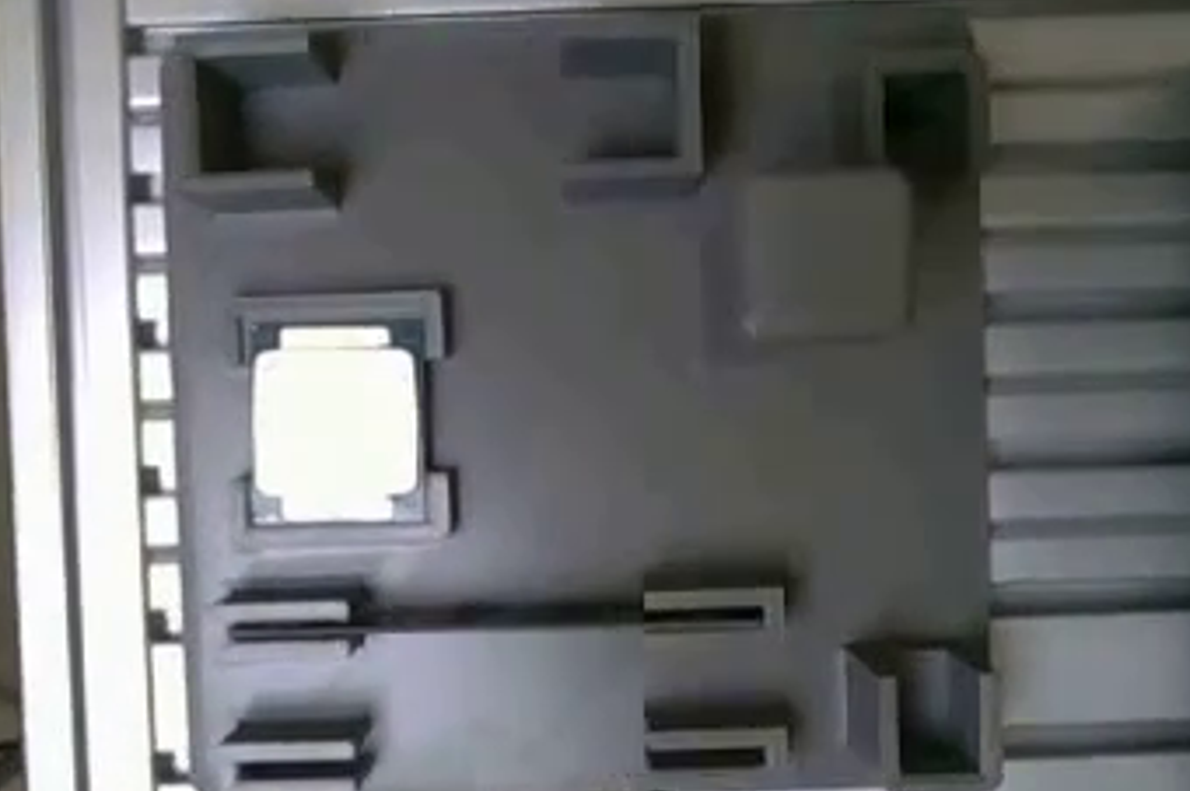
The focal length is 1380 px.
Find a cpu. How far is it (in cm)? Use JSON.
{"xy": [341, 432], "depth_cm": 35.2}
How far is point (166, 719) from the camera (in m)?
0.377
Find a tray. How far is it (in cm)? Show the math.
Location: (568, 369)
Edge pixels: (177, 417), (986, 395)
Span in pixels = sqrt((986 - 177)^2 + (417 - 395)^2) = 809 px
Physical span: about 21.5 cm
Distance from the camera = focal length * physical span / span in pixels = 1380 * 21.5 / 809 = 36.7 cm
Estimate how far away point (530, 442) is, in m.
0.366
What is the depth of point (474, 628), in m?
0.347
